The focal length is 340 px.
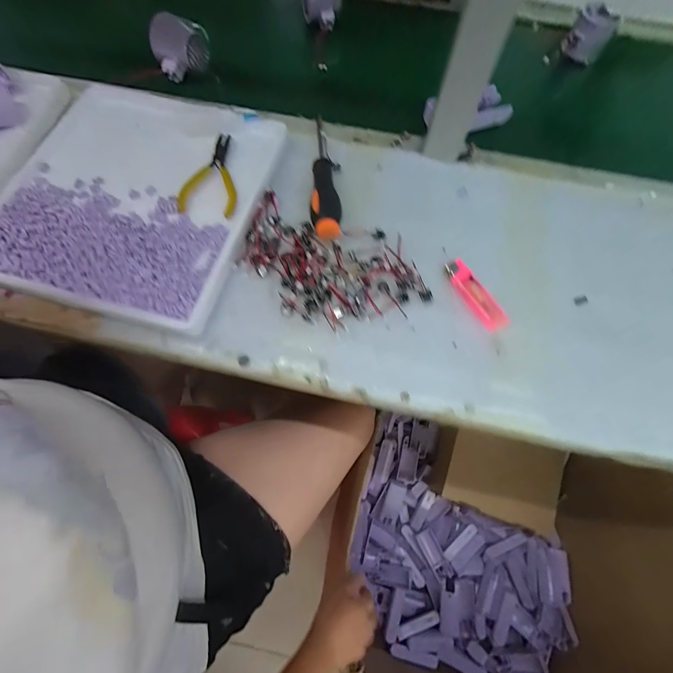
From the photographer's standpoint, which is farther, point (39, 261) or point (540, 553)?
point (540, 553)

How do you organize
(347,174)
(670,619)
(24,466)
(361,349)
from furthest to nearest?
(670,619) > (347,174) > (361,349) > (24,466)

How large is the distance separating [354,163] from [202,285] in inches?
9.30

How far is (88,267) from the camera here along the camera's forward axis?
0.322 m

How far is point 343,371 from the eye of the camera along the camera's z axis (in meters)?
0.318

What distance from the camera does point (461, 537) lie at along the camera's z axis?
83.9cm

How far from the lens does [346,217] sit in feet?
1.231

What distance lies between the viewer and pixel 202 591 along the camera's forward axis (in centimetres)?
36.4

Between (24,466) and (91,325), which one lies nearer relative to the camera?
(24,466)

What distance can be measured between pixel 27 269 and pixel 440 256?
1.326 feet

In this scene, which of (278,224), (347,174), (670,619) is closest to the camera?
(278,224)

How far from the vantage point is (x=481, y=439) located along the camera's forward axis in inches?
30.73

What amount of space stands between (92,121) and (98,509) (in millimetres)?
446

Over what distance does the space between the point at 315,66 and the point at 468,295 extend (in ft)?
1.421

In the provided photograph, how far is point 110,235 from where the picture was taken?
33.4cm

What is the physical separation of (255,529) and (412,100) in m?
0.698

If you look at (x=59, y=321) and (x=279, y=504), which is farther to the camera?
(x=279, y=504)

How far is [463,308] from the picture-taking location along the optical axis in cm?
33.7

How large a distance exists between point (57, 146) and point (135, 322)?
0.955ft

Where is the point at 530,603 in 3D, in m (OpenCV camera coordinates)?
(0.434, 0.598, 0.767)

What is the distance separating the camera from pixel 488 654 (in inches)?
29.94

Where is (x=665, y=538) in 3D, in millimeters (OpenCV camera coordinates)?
(628, 385, 653)

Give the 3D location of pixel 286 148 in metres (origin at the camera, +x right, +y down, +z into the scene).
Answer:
(-0.060, -0.225, 0.408)
